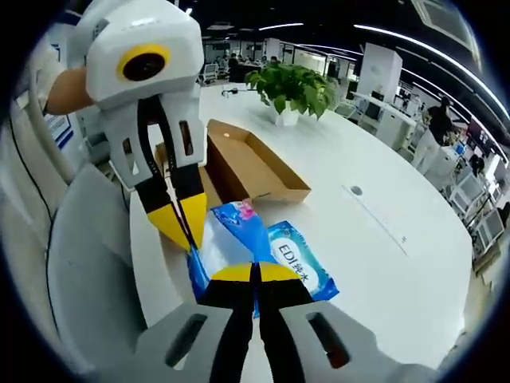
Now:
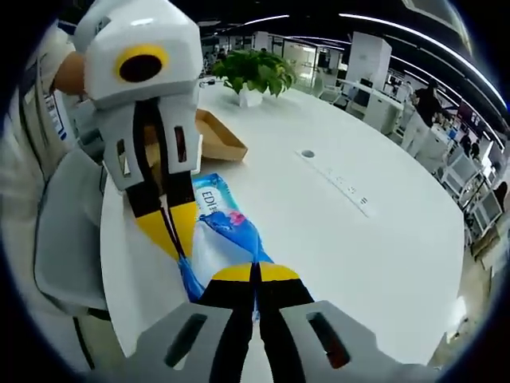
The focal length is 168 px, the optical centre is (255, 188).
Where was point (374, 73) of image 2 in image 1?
[385, 86]
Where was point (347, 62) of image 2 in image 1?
[359, 74]
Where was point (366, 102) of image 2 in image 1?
[376, 115]
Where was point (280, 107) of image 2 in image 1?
[313, 128]
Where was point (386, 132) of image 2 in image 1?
[397, 148]
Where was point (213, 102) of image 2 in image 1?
[246, 118]
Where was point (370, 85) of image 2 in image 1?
[382, 99]
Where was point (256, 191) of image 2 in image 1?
[321, 236]
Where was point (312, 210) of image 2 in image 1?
[368, 252]
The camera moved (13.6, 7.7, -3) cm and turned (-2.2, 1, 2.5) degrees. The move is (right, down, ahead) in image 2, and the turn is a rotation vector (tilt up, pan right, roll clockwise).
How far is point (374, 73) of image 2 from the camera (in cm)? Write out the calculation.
In image 1: (385, 86)
Lens distortion: too large to triangulate
Depth ≈ 307.5 cm
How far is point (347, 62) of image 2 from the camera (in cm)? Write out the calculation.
In image 1: (359, 74)
Lens distortion: too large to triangulate
Depth ≈ 365.1 cm
